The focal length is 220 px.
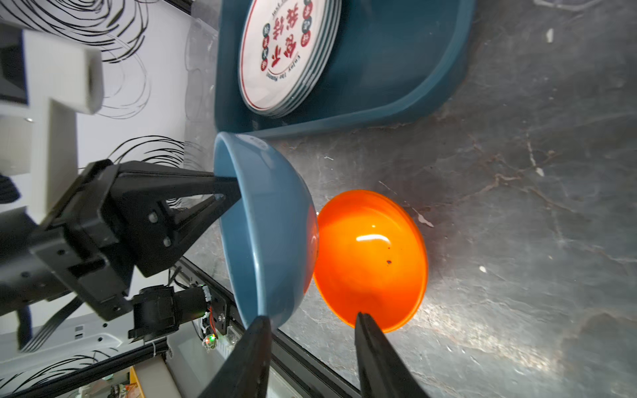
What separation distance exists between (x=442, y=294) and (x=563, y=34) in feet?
0.651

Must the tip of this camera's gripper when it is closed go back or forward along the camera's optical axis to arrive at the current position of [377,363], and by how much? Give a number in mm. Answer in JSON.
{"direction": "back", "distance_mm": 28}

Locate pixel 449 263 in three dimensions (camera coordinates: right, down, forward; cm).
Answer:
(12.1, 5.4, 19.4)

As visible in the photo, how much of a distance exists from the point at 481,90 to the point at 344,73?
0.477 feet

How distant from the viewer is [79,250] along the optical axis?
0.376 feet

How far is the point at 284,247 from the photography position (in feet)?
0.356

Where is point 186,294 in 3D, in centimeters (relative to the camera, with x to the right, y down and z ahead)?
(-26.3, 19.3, 47.1)

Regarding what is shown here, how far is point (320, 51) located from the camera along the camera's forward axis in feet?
0.801

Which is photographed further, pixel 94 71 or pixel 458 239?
pixel 458 239

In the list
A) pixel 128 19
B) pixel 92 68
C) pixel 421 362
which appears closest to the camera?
pixel 92 68

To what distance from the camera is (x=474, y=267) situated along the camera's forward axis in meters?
0.182

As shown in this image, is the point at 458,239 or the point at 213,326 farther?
the point at 213,326

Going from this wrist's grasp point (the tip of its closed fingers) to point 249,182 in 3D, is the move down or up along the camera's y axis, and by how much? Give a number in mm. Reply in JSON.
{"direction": "up", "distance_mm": 57}

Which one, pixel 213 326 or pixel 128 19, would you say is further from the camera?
pixel 128 19

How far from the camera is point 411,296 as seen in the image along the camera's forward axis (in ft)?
0.561

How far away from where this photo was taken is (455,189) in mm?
193

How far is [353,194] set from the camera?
0.201 metres

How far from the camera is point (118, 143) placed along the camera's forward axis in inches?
24.82

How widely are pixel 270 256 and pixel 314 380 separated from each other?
0.275 metres

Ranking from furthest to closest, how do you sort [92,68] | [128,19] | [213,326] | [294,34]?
[128,19], [213,326], [294,34], [92,68]

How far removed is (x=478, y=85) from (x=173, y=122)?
80.0cm

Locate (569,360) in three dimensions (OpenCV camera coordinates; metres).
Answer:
(0.169, 0.100, 0.146)

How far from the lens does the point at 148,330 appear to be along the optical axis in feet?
1.291

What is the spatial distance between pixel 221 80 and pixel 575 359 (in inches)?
18.84

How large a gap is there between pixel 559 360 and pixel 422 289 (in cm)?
9.7

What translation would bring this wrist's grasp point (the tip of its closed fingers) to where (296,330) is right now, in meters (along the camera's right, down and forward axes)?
(-0.021, 0.129, 0.228)

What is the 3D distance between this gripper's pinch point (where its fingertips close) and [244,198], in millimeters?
59
